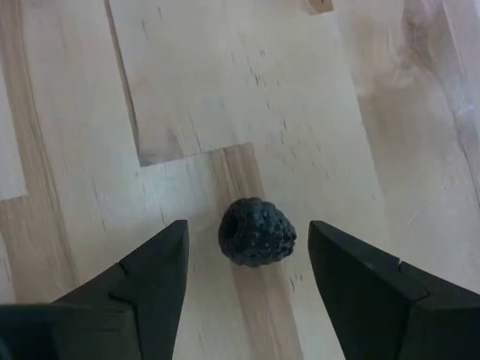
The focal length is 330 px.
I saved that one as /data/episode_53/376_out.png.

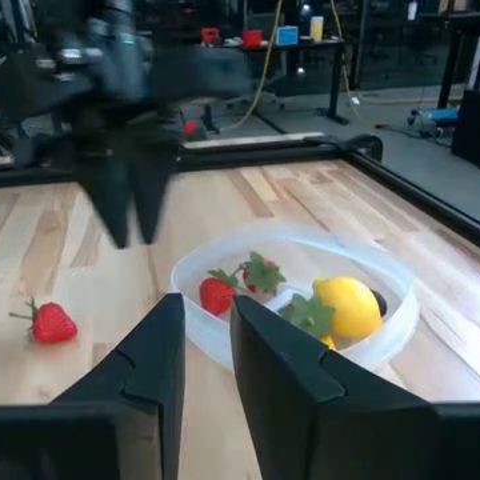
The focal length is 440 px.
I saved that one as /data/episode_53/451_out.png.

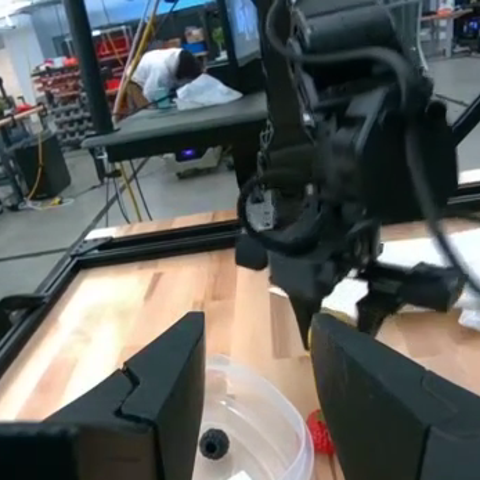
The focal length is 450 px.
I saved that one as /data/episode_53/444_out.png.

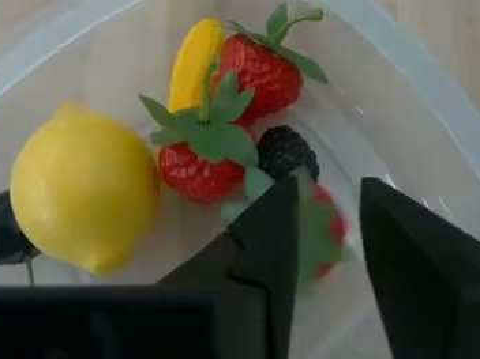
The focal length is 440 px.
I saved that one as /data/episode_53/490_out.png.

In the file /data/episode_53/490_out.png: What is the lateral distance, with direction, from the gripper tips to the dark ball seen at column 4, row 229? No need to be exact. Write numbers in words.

left: one hundred five millimetres

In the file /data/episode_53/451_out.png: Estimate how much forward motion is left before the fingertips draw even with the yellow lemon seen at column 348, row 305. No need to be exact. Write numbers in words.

one hundred eighty-three millimetres

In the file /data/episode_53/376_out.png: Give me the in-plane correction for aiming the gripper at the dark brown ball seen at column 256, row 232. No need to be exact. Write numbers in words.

left: one millimetre, then up: two millimetres

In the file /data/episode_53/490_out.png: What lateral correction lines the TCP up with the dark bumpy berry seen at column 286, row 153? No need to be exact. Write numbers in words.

left: eleven millimetres

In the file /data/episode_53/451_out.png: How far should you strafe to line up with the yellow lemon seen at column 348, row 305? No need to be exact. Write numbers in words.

right: one hundred fourteen millimetres

